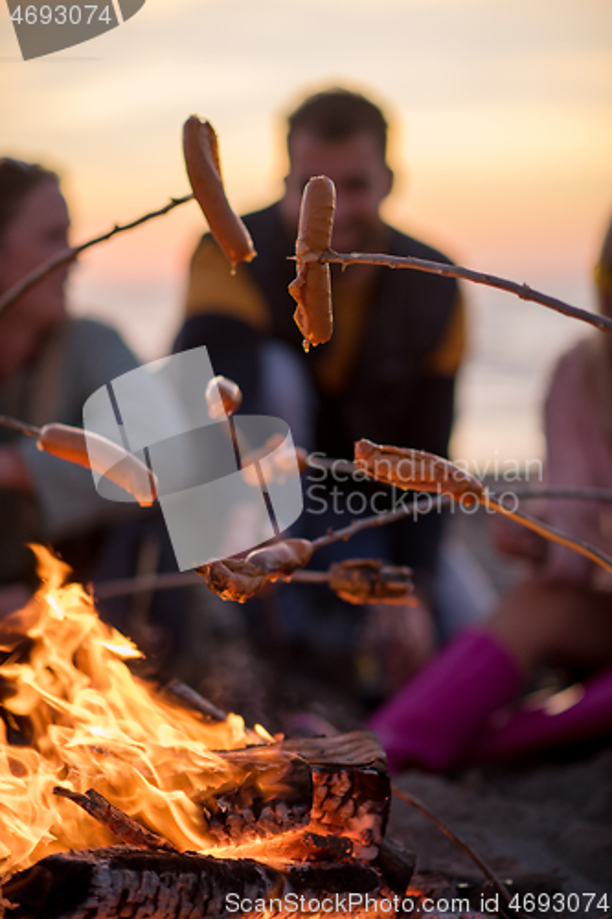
- Estimate depth: the wooden stick at <116, 820>.
- Roughly 1.2 m.
- How far is the burning log at <304, 793> from me, looking through this camera?
- Roughly 1.2 m.
- How far is the burning log at <304, 793> from the wooden stick at <116, 820>?
- Roughly 0.2 m.
